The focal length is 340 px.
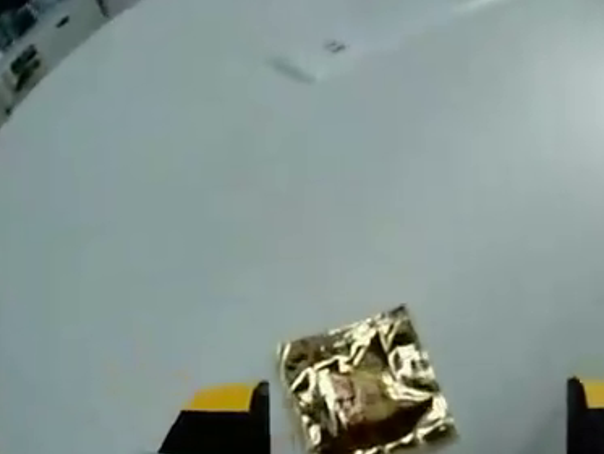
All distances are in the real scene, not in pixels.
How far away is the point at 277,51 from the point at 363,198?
0.573 feet

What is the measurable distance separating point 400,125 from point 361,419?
16.1 centimetres

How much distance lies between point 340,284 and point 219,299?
62 mm

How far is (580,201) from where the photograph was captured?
14.1cm

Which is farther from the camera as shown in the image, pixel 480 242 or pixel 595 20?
pixel 595 20

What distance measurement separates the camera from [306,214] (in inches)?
7.03

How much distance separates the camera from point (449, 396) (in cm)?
11.9

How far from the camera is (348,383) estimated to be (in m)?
0.133

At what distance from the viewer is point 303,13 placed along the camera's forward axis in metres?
0.301

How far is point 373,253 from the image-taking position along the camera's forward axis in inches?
6.25

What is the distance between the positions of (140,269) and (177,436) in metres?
0.134

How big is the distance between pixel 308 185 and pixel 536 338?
0.139 meters

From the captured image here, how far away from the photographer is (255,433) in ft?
0.252

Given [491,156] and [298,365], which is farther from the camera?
[491,156]

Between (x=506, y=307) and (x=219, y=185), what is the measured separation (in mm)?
170

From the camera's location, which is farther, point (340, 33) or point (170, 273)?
point (340, 33)

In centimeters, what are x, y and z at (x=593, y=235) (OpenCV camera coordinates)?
(14.8, 0.4, 13.1)

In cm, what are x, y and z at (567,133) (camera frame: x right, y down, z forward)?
(16.4, -6.3, 16.5)

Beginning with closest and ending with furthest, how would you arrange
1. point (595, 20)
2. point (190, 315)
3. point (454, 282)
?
point (454, 282), point (190, 315), point (595, 20)

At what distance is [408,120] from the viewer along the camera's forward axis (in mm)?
195

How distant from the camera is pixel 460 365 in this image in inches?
4.87

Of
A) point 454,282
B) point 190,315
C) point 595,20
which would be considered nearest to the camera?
point 454,282

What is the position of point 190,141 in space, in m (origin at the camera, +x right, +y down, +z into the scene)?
(-0.083, -0.059, 0.234)
